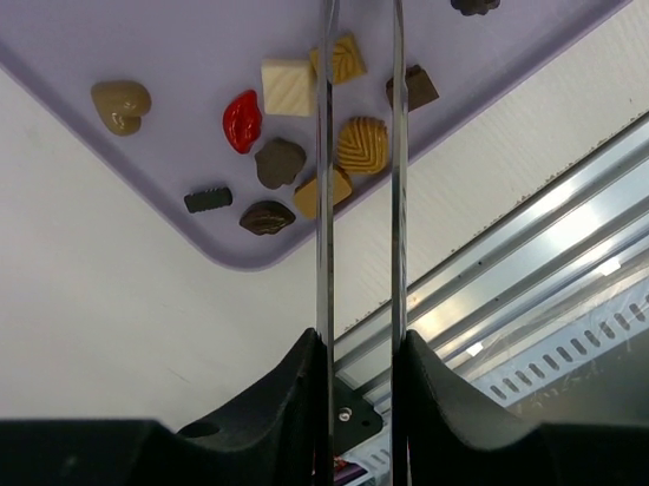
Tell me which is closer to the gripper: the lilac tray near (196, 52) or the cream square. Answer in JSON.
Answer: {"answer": "cream square"}
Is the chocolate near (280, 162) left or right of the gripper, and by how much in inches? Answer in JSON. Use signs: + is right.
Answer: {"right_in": -1.7}
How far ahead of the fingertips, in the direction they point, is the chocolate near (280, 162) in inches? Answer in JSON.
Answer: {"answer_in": 4.9}
